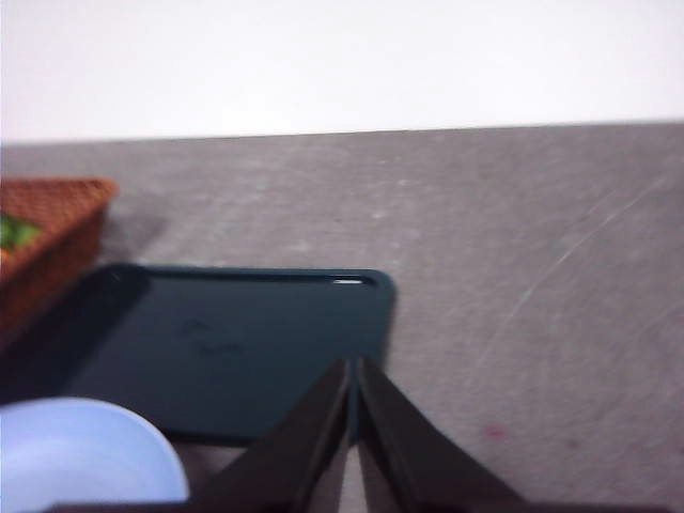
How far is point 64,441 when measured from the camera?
27.0cm

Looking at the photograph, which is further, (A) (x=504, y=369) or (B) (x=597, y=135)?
(B) (x=597, y=135)

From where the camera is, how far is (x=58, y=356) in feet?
1.109

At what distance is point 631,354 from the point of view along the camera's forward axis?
28.9cm

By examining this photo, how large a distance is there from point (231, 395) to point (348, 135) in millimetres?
500

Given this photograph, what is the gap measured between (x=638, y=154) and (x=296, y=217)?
0.387 m

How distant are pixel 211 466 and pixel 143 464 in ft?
0.119

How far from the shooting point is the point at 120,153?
74.1 centimetres

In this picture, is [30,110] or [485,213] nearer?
[485,213]

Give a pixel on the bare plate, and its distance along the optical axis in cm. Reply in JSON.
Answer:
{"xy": [75, 461], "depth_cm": 26.2}

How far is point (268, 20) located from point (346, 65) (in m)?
0.119

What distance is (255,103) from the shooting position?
28.17 inches

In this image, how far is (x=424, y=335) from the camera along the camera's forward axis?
0.321m

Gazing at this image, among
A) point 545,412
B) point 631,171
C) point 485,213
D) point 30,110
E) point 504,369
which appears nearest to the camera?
point 545,412

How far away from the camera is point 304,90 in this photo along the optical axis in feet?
2.273

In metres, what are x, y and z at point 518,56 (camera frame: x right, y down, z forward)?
(0.217, -0.257, 0.624)

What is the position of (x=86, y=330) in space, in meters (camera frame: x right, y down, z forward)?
(-0.197, 0.056, 0.360)

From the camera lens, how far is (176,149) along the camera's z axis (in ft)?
2.396
